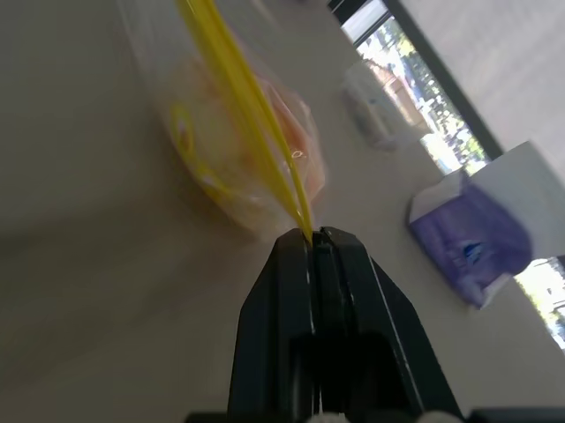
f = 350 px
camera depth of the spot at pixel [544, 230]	0.325 m
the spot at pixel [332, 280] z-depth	0.071 m
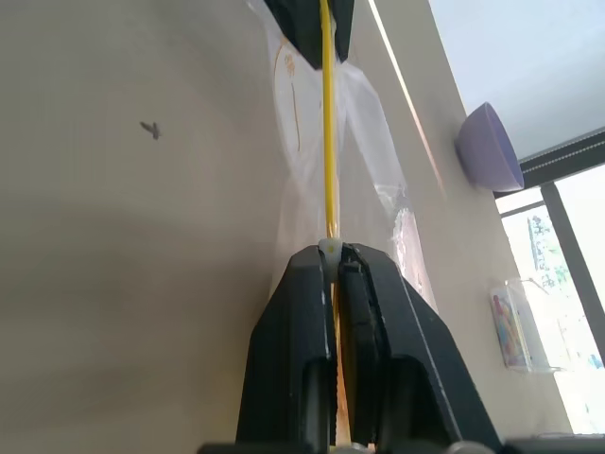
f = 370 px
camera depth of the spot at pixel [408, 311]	0.066 m
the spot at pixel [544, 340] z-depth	0.425 m
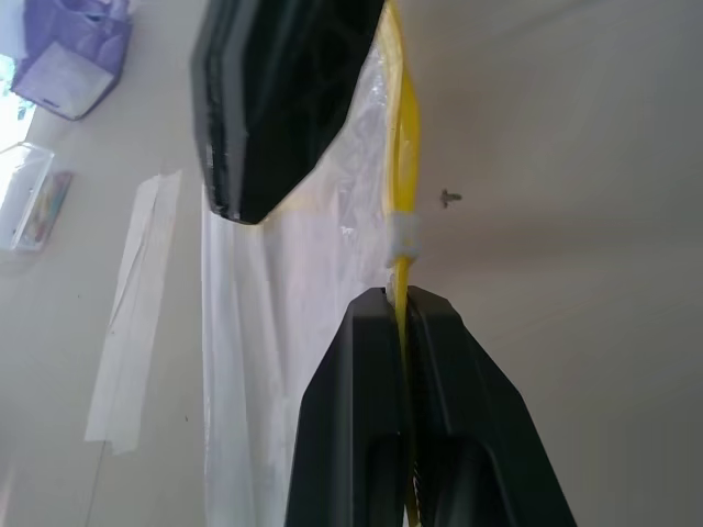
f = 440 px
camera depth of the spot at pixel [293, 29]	0.065 m
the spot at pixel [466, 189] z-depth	0.147 m
